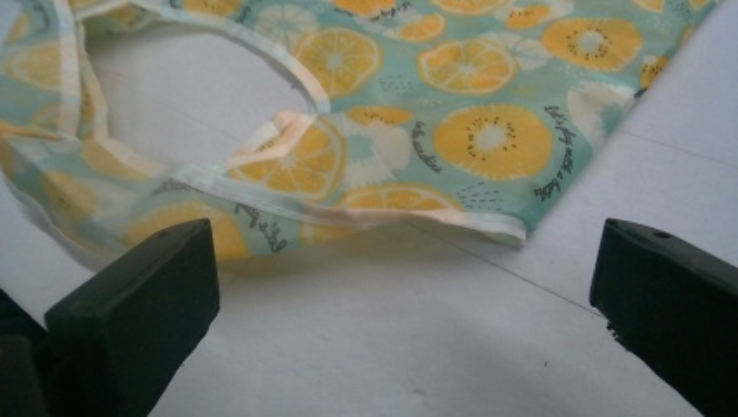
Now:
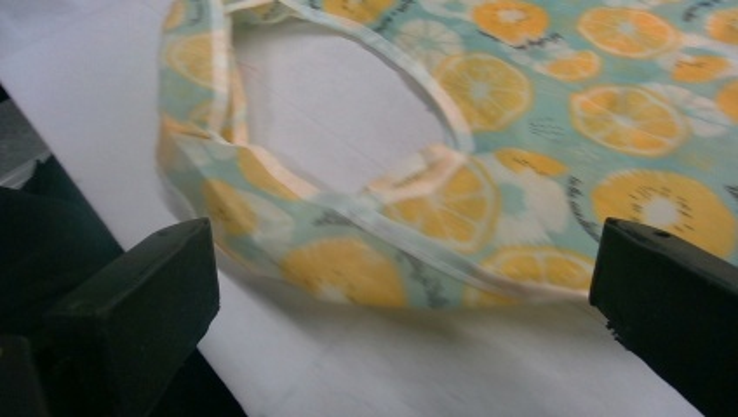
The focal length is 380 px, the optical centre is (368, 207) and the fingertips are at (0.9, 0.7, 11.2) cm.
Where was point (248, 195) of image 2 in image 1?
[91, 181]
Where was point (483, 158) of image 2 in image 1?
[332, 117]
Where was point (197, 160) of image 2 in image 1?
[33, 157]
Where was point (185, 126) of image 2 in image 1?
[25, 128]
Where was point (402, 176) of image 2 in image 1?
[257, 145]
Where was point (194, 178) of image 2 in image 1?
[33, 175]
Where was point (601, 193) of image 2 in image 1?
[441, 130]
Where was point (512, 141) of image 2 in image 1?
[364, 100]
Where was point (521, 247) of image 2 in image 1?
[367, 188]
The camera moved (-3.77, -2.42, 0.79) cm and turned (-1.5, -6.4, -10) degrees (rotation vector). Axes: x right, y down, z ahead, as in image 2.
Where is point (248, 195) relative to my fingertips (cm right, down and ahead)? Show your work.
In image 1: (91, 181)
Lens distortion: small
Without the rotation = (91, 181) rotated by (1.5, 6.4, 10) degrees = (159, 132)
Disparity in x = 159 − 248 = -89 px
Pixels from centre = 159 − 368 = -209 px
Depth = (focal length × move right − pixels from centre × move ahead) ÷ disparity = (380 × (-3.77) − (-209) × 0.79) ÷ (-89) = (-1432.6 − (-165.11)) ÷ (-89) = -1267.49 ÷ (-89) = 14.2 cm
Right of the camera = (x − centre x) × depth ÷ focal length = (248 − 368) × 14.2 ÷ 380 = -4.5 cm
Down from the camera = (y − centre y) × depth ÷ focal length = (195 − 207) × 14.2 ÷ 380 = -0.4 cm
Offset = (right, down, depth) − fingertips = (-4.5, -0.4, 14.2) − (0.9, 0.7, 11.2) = (-5.4, -1.1, 3.0) cm
Between the fingers? no
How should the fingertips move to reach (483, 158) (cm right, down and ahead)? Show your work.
In image 1: (332, 117)
Lens distortion: small
Without the rotation = (332, 117) rotated by (1.5, 6.4, 10) degrees = (391, 105)
Disparity in x = 391 − 483 = -92 px
Pixels from centre = 391 − 368 = 23 px
Depth = (focal length × move right − pixels from centre × move ahead) ÷ disparity = (380 × (-3.77) − 23 × 0.79) ÷ (-92) = (-1432.6 − 18.17) ÷ (-92) = -1450.77 ÷ (-92) = 15.8 cm
Right of the camera = (x − centre x) × depth ÷ focal length = (483 − 368) × 15.8 ÷ 380 = 4.8 cm
Down from the camera = (y − centre y) × depth ÷ focal length = (158 − 207) × 15.8 ÷ 380 = -2.0 cm
Offset = (right, down, depth) − fingertips = (4.8, -2.0, 15.8) − (0.9, 0.7, 11.2) = (3.9, -2.7, 4.6) cm
Between the fingers? no
